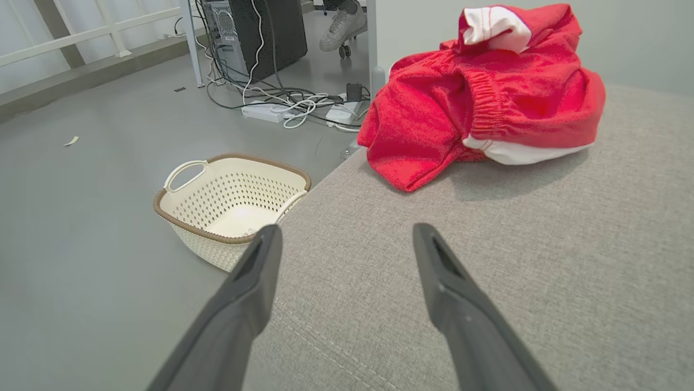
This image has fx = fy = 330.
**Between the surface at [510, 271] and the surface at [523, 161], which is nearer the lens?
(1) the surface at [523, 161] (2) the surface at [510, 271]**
2

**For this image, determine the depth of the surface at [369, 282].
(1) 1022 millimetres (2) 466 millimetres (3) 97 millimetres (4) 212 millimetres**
4

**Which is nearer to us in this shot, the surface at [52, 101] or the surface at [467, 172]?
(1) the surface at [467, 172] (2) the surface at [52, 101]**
1

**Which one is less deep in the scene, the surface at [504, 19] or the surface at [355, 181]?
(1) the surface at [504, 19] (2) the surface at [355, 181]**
1

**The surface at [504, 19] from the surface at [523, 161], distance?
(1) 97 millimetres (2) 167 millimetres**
1

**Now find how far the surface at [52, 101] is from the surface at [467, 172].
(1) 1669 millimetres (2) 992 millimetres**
1

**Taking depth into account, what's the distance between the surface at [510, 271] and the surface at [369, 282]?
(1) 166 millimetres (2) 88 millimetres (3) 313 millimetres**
2

